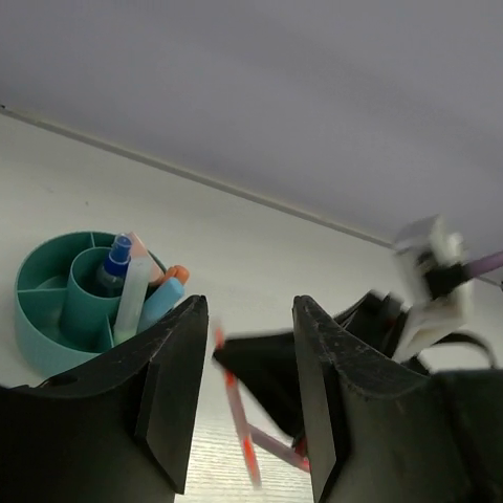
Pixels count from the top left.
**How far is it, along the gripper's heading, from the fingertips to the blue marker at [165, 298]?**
It's 135 mm.

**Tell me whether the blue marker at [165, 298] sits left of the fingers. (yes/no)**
Yes.

